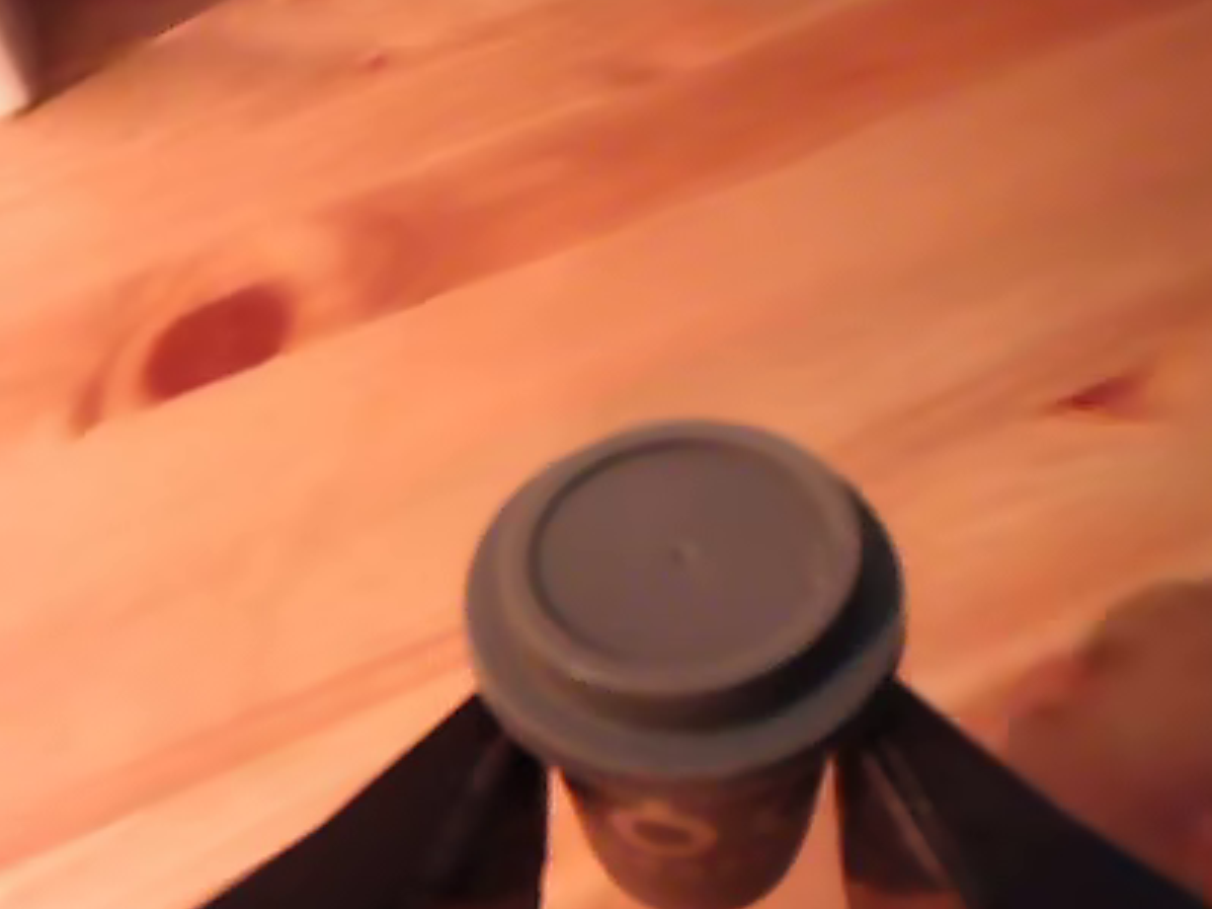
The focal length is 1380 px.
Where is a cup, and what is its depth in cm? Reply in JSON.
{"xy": [684, 603], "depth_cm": 10.3}
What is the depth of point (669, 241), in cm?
31.0
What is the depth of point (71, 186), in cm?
34.9
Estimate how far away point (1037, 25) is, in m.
0.35
